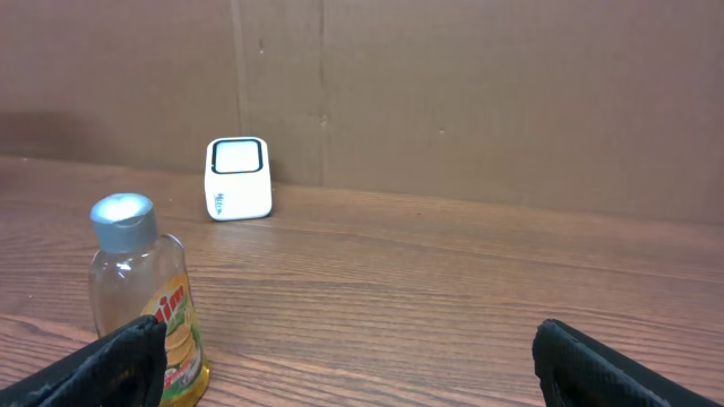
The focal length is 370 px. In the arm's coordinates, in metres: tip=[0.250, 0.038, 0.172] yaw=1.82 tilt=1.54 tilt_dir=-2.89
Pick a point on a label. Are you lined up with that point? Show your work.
Label: at (170, 305)
Where the gripper would land if it went straight down: below the image
Offset right in the image ≈ -0.116 m
Offset up in the image ≈ 0.107 m
Image right, in the arm's axes = (cos(yaw), sin(yaw)) = (cos(1.82), sin(1.82)) = (-0.247, 0.969)
Image up, in the arm's axes = (-sin(yaw), cos(yaw)) = (-0.969, -0.247)
Move = offset right · image right + offset up · image up = -0.116 · (-0.247, 0.969) + 0.107 · (-0.969, -0.247) = (-0.075, -0.139) m
Goal = tip + move = (0.250, 0.038) + (-0.075, -0.139) = (0.175, -0.101) m
Length of the move = √((-0.075)² + (-0.139)²) = 0.158 m
Lined up (within 0.02 m)? 0.158 ≥ 0.02, so no
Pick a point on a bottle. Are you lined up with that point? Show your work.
Bottle: at (139, 277)
Where the gripper would land if it went straight down: below the image
Offset right in the image ≈ -0.127 m
Offset up in the image ≈ 0.101 m
Image right, in the arm's axes = (cos(yaw), sin(yaw)) = (cos(1.82), sin(1.82)) = (-0.247, 0.969)
Image up, in the arm's axes = (-sin(yaw), cos(yaw)) = (-0.969, -0.247)
Move = offset right · image right + offset up · image up = -0.127 · (-0.247, 0.969) + 0.101 · (-0.969, -0.247) = (-0.067, -0.148) m
Goal = tip + move = (0.250, 0.038) + (-0.067, -0.148) = (0.183, -0.110) m
Length of the move = √((-0.067)² + (-0.148)²) = 0.162 m
Lined up (within 0.02 m)? 0.162 ≥ 0.02, so no
